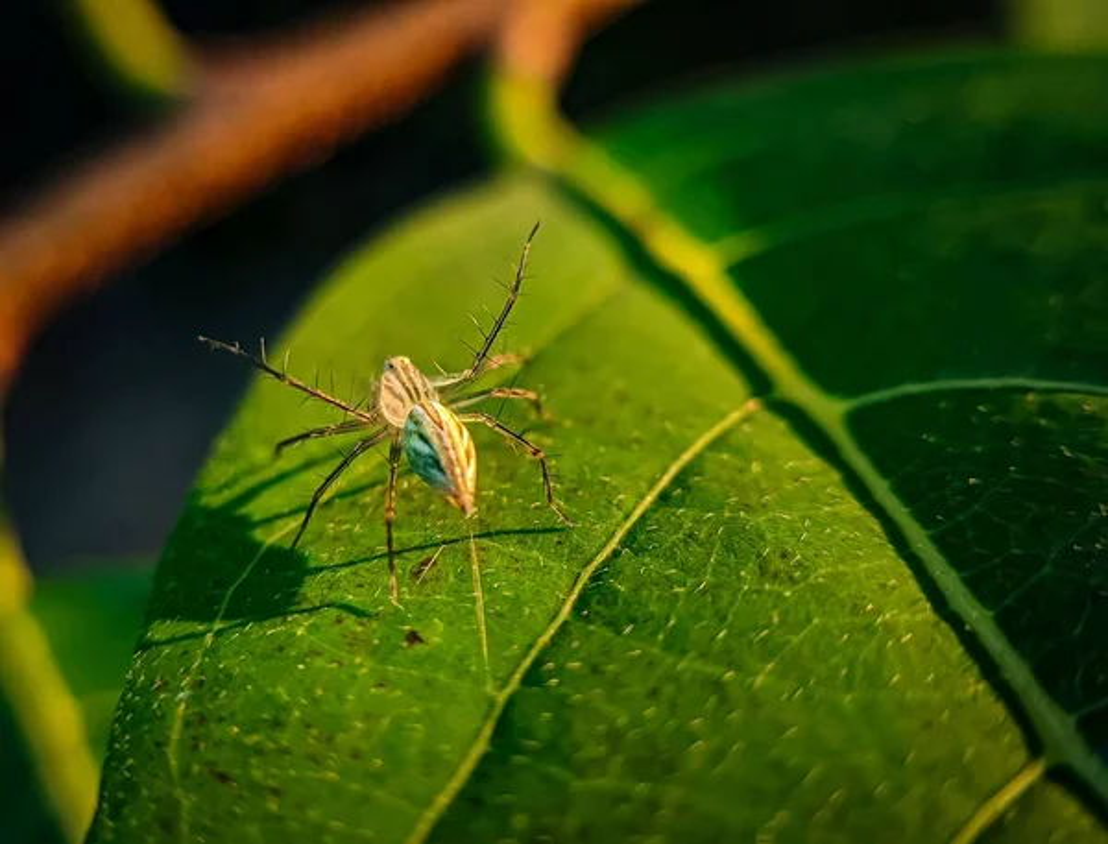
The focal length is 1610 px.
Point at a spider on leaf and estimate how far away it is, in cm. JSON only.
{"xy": [418, 423], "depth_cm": 7.7}
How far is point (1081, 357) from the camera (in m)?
0.07
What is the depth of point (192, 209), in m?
0.11
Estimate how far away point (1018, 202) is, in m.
0.08
